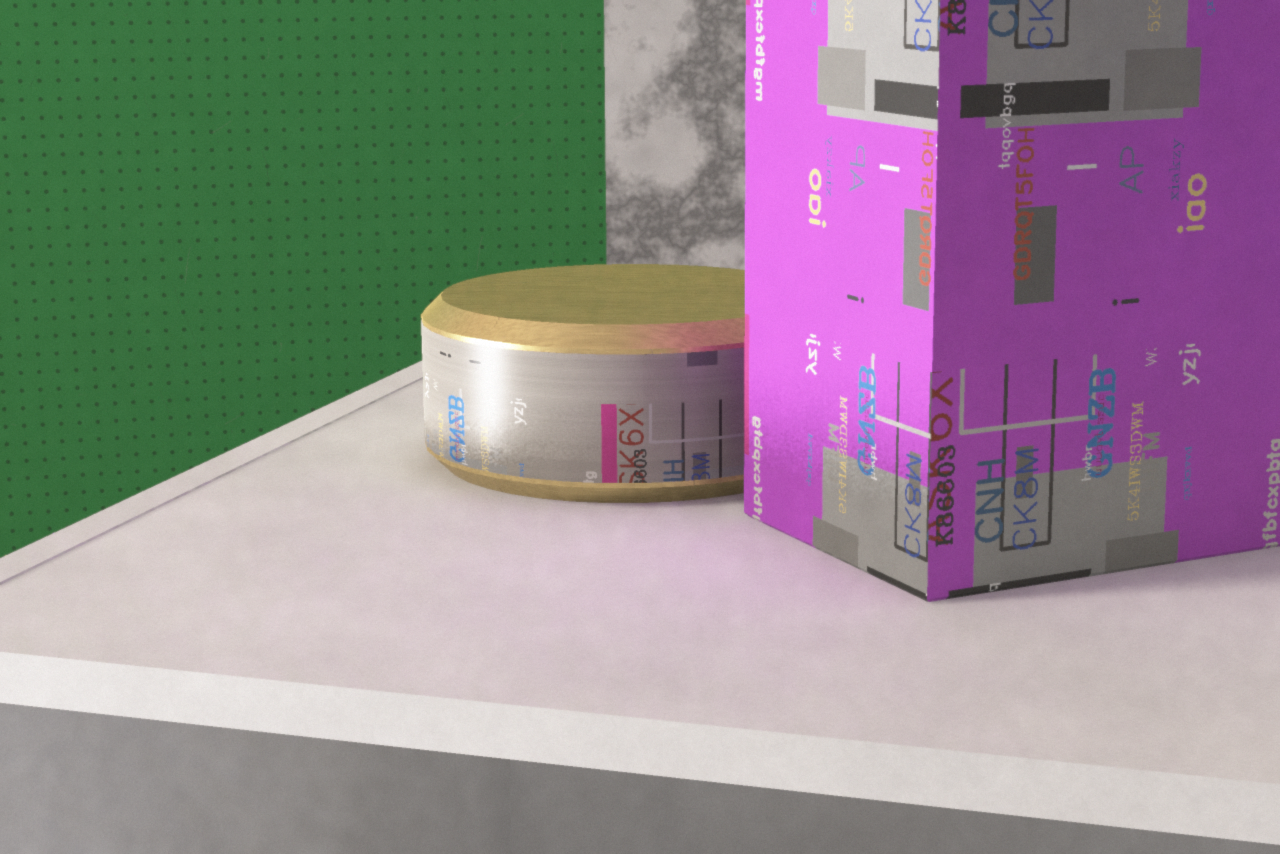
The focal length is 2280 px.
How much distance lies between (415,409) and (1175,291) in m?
0.20

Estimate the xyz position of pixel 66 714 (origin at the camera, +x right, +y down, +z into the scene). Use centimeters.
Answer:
(-10.4, 5.2, 41.2)

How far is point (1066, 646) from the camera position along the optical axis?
35.3 cm

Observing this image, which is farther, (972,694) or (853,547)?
(853,547)

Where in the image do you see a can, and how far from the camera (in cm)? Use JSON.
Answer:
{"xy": [590, 382], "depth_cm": 43.2}

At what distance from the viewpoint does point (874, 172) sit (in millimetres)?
376

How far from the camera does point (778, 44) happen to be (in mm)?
400

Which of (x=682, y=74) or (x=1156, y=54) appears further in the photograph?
(x=682, y=74)

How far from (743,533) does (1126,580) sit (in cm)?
7.1

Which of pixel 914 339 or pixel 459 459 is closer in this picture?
pixel 914 339

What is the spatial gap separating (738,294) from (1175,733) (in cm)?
17.5

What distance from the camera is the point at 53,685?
35.2 cm

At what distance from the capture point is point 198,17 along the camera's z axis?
2.94 m

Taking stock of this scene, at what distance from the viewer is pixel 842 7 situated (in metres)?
0.38

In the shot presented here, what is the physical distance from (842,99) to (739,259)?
2212 millimetres

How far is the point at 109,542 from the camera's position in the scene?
0.42m

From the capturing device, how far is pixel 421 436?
49.8 centimetres

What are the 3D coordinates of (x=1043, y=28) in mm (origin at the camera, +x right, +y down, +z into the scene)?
(64, -63, 363)
